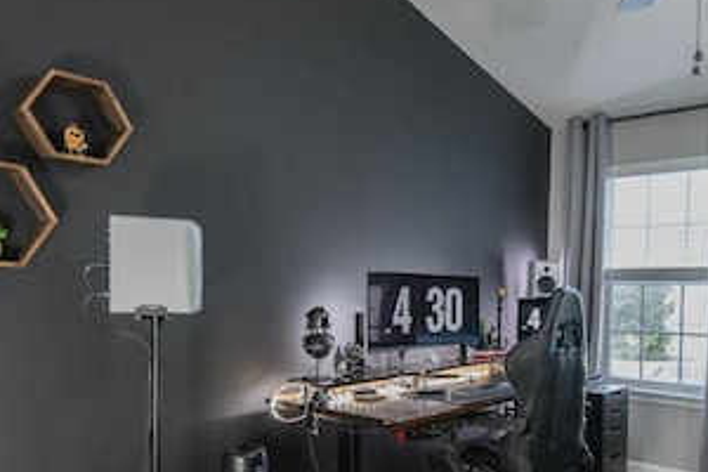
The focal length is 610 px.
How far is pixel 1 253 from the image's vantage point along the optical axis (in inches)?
79.6

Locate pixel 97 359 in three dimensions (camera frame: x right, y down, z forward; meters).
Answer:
(-0.80, 0.43, 2.21)

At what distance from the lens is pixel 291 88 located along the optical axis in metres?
2.79

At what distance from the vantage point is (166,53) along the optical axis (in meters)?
2.46

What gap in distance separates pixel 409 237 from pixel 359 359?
2.52 feet

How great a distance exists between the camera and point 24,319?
2.09 metres

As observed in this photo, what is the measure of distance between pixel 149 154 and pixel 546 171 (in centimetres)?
265

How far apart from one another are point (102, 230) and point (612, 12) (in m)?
2.38

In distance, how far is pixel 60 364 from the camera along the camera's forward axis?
84.2 inches

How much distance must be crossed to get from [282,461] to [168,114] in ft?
4.64

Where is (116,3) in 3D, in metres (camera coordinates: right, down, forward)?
(-0.73, -0.74, 2.37)

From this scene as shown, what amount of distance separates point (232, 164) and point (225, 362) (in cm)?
77

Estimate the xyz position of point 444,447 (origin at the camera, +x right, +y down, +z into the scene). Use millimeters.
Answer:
(366, 833, 2296)

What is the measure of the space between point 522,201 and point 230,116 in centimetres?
203

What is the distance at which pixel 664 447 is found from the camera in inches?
131

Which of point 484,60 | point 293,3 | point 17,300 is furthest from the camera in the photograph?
point 484,60

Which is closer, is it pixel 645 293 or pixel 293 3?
pixel 293 3

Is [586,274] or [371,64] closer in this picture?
[371,64]

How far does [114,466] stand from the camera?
220 cm

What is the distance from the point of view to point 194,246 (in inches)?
76.8

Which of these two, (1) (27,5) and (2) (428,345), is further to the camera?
(2) (428,345)

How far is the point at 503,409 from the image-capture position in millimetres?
2532

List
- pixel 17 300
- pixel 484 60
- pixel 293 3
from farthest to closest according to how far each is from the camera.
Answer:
pixel 484 60 → pixel 293 3 → pixel 17 300
